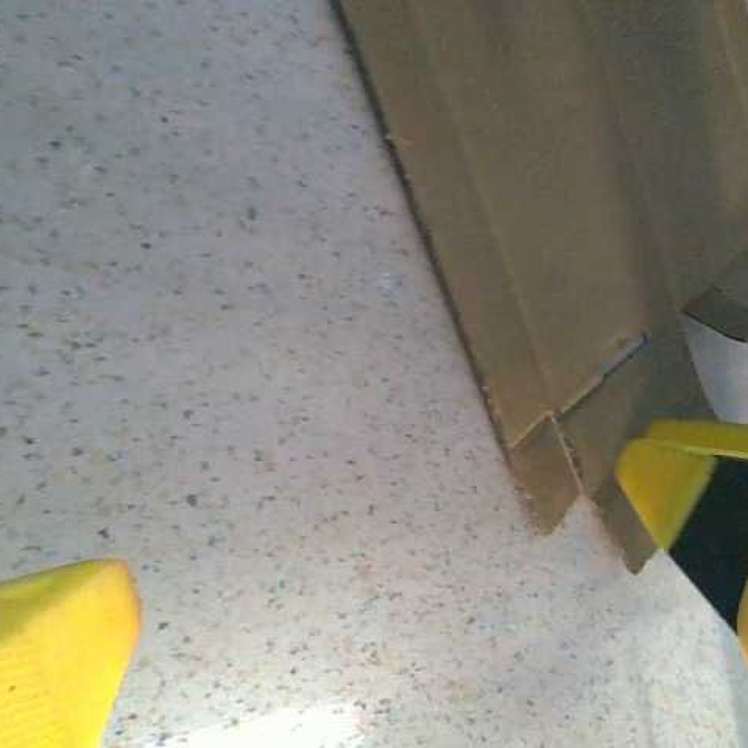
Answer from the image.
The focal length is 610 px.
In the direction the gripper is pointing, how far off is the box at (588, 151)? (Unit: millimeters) 326 millimeters
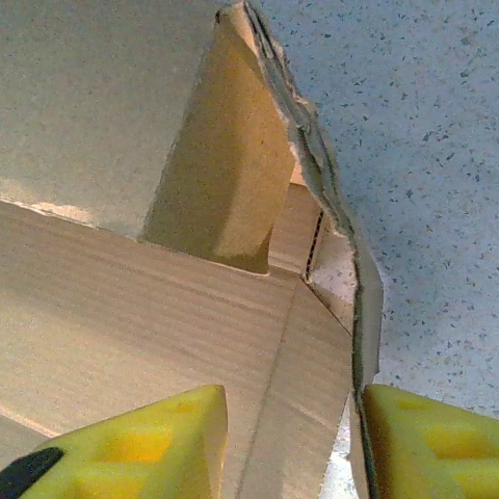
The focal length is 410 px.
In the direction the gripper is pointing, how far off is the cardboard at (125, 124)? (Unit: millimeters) 17 millimeters
